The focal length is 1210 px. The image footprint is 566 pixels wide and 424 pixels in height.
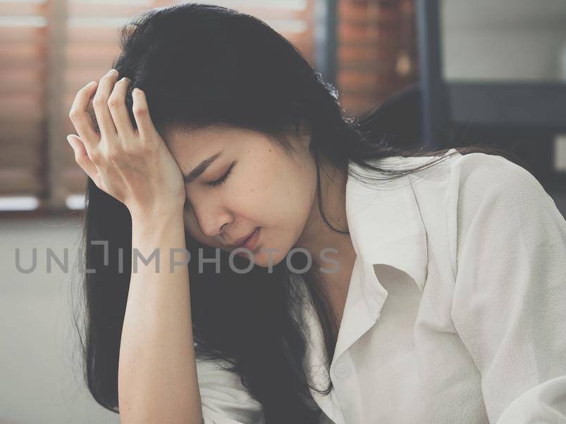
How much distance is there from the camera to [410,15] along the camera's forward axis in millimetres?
2489

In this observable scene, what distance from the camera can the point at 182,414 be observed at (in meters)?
1.23

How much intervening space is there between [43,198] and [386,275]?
966mm

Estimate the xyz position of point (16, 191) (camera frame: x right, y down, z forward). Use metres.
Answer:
(-0.45, -0.04, 2.02)

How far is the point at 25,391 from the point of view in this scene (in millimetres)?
2002

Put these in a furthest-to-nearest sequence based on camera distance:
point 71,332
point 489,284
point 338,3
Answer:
point 338,3 → point 71,332 → point 489,284

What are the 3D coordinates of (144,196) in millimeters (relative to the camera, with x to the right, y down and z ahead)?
(-145, -17, 1265)

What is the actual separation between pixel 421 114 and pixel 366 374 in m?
1.10

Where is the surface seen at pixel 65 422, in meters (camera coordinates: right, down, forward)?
(-0.37, 0.36, 2.04)

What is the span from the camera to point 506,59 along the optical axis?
2649mm

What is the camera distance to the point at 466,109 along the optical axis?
7.31 feet

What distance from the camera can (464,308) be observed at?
1.15 m

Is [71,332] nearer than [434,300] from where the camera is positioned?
No

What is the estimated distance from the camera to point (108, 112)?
4.12 feet

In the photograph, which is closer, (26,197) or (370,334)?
(370,334)

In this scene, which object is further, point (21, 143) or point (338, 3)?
point (338, 3)

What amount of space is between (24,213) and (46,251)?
8cm

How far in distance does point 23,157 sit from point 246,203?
898mm

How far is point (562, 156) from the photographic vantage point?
2.40 m

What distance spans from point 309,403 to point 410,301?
7.8 inches

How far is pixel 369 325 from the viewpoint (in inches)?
48.8

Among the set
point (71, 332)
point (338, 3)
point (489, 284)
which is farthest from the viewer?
point (338, 3)

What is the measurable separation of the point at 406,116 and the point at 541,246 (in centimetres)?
121
